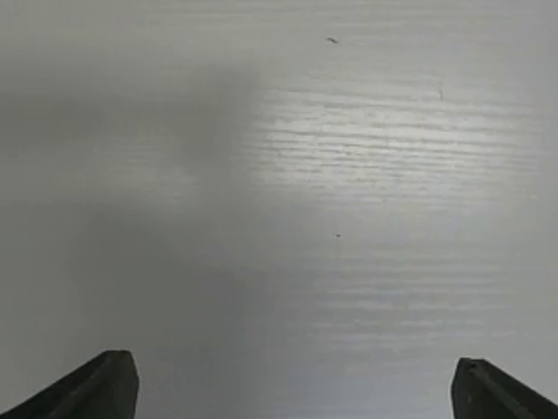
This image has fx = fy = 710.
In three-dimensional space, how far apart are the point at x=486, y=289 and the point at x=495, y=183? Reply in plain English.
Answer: That's roughly 3.9 cm.
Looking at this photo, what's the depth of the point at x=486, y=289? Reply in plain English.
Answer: 25.7 cm from the camera.
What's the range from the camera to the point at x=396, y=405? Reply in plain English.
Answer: Depth: 25.8 cm.
